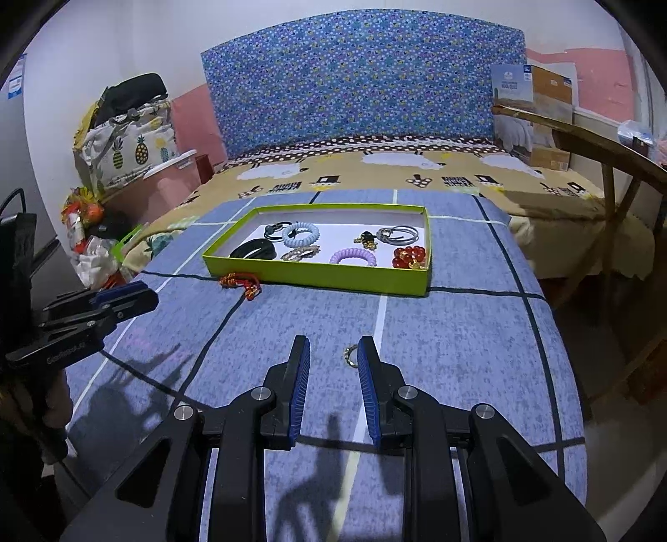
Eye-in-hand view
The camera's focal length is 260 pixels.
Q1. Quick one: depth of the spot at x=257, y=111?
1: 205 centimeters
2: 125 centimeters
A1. 2

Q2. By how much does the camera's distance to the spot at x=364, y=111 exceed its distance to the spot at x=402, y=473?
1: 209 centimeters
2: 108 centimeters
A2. 2

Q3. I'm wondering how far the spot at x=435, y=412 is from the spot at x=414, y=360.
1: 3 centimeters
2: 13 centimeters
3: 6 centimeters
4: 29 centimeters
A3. 2

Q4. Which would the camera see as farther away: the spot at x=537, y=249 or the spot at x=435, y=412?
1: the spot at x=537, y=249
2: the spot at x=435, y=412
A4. 1

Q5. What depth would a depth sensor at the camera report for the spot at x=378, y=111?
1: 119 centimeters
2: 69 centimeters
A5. 1

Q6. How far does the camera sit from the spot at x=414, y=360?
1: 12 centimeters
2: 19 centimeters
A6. 2

